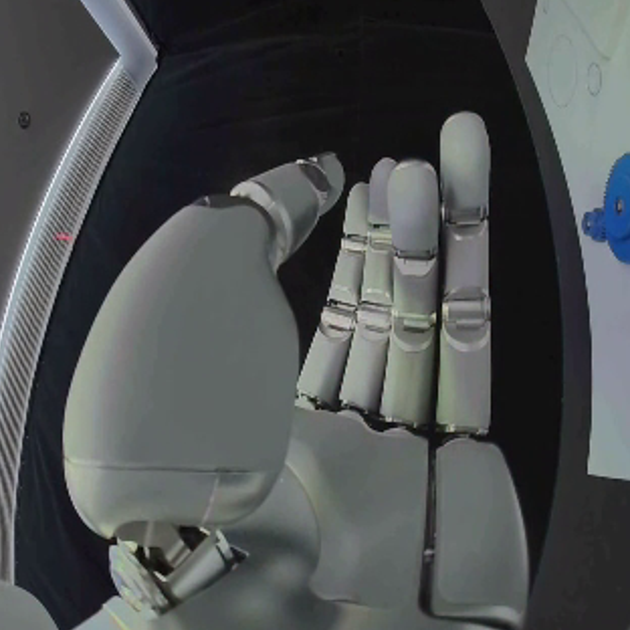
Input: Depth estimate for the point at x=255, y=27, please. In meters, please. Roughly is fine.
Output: Around 0.90 m.
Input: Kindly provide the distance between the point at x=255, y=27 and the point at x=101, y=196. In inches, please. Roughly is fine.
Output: Around 41 in.
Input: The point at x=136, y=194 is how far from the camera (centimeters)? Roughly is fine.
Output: Around 96 cm.
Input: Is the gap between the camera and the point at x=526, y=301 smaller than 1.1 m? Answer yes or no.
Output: Yes.
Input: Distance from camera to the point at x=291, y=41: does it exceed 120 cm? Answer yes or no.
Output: No.
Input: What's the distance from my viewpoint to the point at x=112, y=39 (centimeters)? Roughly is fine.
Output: Around 99 cm.
